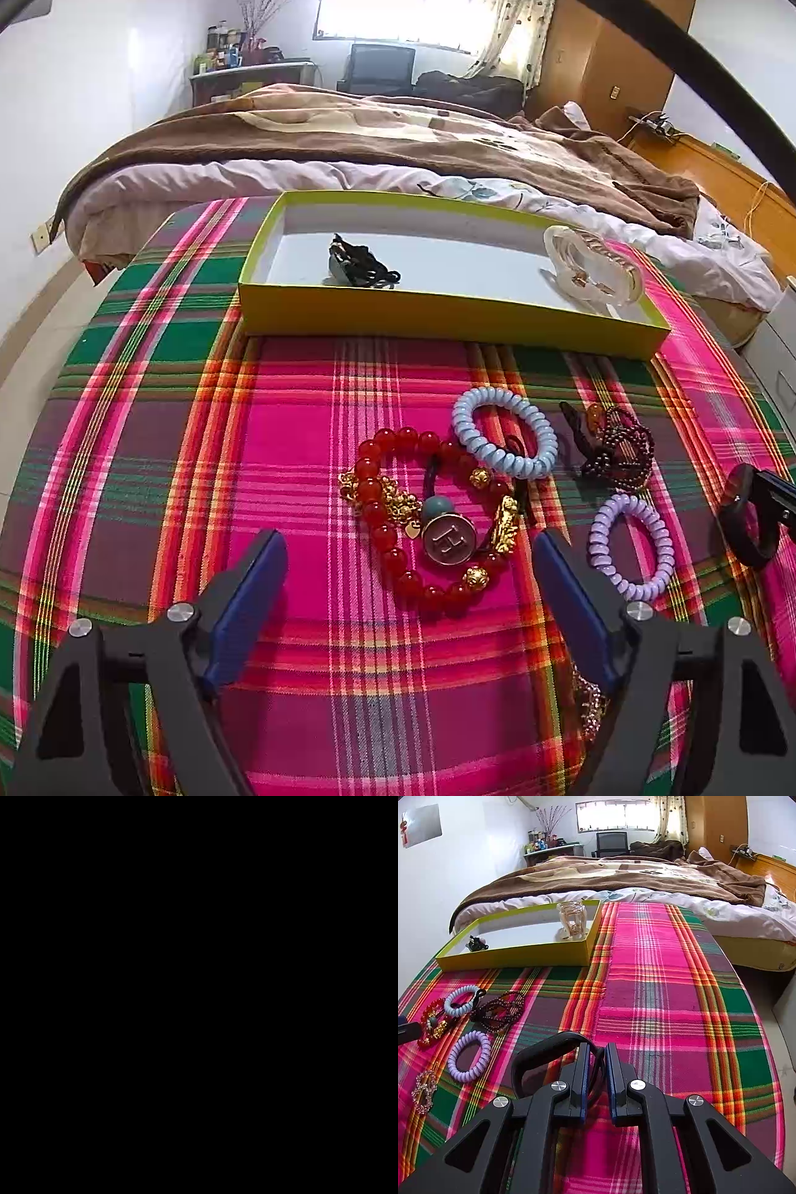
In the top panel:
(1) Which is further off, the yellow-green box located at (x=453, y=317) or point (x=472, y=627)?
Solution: yellow-green box located at (x=453, y=317)
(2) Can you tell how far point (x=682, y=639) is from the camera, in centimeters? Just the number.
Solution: 5.4
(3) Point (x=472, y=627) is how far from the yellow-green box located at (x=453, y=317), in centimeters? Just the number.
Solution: 15.2
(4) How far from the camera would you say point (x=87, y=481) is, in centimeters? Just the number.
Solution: 13.1
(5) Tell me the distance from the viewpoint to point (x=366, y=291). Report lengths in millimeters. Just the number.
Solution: 185
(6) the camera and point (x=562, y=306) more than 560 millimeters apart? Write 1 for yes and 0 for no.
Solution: 0
